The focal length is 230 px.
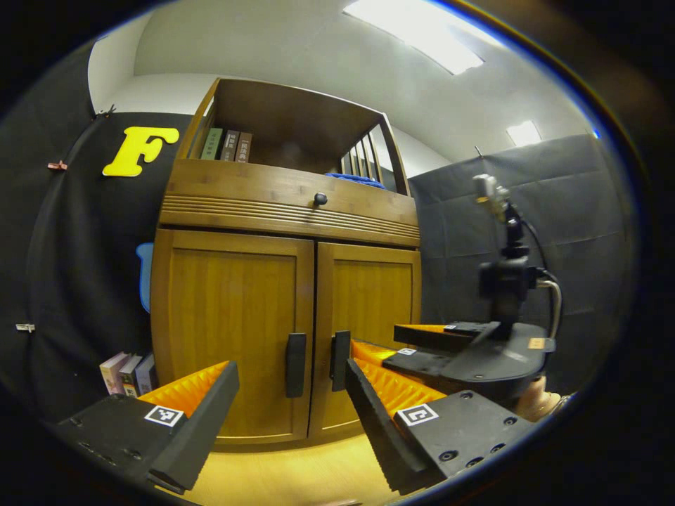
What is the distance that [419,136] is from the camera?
212.1 cm

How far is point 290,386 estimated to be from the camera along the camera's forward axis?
1.043 feet

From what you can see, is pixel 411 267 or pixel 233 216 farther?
pixel 411 267

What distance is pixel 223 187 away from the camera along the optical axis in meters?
0.348

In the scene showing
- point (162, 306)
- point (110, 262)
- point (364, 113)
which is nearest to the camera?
point (162, 306)

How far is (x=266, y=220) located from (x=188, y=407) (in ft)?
1.135

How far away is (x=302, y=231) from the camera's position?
398 millimetres

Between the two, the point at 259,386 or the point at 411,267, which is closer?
the point at 259,386

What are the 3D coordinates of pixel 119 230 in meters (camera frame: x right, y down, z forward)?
(-0.749, -0.096, 0.505)

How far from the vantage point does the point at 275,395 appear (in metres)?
0.330

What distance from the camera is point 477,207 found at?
1.115 meters

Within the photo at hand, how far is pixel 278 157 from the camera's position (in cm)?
82.9

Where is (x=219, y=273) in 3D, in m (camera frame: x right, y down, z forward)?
(-0.186, 0.038, 0.322)

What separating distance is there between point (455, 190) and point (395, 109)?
4.031 ft

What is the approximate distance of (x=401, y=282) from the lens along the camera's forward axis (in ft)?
1.663

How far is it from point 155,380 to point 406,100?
258.8 centimetres

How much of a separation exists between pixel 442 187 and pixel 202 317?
1.484 m

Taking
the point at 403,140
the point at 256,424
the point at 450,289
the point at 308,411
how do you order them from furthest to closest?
the point at 403,140 → the point at 450,289 → the point at 308,411 → the point at 256,424

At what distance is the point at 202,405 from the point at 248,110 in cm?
88.7

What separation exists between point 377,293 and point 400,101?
2.115 metres

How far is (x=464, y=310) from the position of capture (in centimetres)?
109.2

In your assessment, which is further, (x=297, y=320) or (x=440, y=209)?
(x=440, y=209)

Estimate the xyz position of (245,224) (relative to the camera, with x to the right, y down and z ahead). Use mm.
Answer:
(-152, -55, 351)
